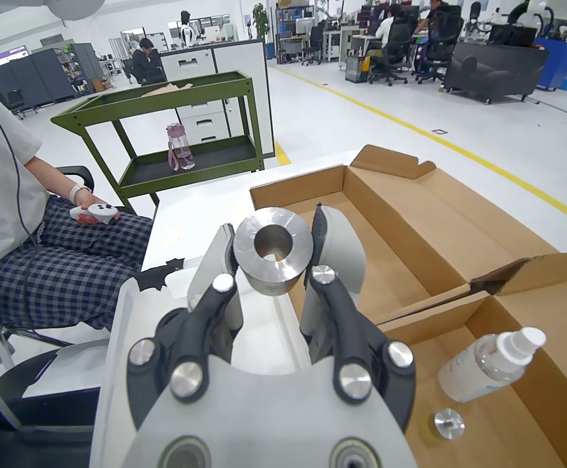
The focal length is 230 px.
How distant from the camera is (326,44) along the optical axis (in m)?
5.054

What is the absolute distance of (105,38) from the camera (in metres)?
4.496

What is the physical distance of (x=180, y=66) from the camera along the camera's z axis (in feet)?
4.876

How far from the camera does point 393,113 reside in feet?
8.473

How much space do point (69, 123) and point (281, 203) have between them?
2.699ft

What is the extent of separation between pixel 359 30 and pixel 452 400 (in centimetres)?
557.5

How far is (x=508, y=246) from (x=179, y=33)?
6.963m

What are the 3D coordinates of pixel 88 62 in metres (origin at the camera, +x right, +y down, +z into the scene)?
(-4.129, -3.615, 4.228)

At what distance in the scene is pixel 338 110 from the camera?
285.5 centimetres

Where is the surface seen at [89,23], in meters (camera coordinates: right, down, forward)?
(-4.291, -4.648, 4.241)

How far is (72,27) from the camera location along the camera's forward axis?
4.178 meters

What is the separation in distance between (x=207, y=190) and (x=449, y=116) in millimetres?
3032

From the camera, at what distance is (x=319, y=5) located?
471.0cm

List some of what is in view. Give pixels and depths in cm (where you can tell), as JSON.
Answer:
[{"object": "ring", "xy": [275, 275]}, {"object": "small metal disc", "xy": [449, 424], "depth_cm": 19.0}]

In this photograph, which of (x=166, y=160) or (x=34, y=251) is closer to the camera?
(x=34, y=251)

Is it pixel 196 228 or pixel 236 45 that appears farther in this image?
pixel 236 45

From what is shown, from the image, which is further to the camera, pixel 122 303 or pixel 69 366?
pixel 69 366

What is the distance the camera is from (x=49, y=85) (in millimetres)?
3937
